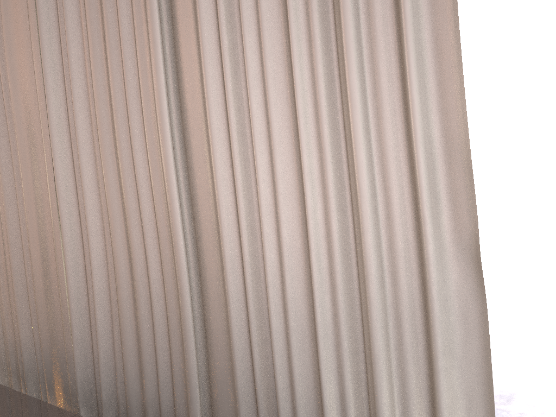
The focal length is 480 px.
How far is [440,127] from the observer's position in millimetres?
778

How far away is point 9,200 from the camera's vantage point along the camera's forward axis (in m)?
1.60

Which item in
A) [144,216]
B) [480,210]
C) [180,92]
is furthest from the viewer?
[480,210]

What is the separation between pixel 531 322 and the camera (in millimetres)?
2342

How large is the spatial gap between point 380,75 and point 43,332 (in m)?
1.35

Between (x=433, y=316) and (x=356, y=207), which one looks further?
(x=356, y=207)

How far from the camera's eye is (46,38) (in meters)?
1.40

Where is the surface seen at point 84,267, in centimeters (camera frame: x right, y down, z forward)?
(-57, 25, 143)

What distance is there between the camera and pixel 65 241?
4.63 ft

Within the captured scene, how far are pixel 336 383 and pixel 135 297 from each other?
0.60 m

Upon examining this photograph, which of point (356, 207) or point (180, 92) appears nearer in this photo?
point (356, 207)

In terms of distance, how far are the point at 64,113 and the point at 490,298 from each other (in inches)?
96.3

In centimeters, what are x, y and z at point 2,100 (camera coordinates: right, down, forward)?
(-91, -28, 160)

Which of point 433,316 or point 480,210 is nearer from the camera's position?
point 433,316

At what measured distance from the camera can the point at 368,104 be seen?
85 centimetres

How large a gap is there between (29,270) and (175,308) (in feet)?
2.23

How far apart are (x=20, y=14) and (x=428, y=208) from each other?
4.50ft

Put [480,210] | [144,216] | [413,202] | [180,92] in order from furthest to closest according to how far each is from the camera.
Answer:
1. [480,210]
2. [144,216]
3. [180,92]
4. [413,202]

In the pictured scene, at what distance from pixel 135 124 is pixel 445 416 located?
94 centimetres

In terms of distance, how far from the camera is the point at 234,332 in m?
1.07

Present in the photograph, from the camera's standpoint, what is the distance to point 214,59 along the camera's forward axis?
41.2 inches

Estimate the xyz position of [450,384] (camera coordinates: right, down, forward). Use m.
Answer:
(0.29, 0.33, 0.80)

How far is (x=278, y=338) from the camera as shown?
3.23ft
